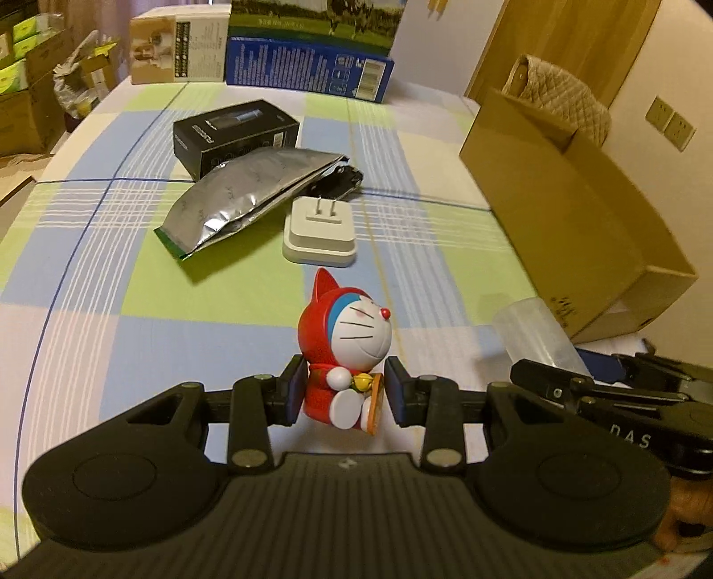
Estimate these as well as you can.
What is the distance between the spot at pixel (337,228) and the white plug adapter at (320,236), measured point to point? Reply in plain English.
Best guess: 19 mm.
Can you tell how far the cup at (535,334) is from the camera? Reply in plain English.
Approximately 186 mm.
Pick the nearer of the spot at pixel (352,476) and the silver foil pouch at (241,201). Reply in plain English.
Should be the spot at pixel (352,476).
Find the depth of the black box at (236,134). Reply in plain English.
312 mm from the camera.
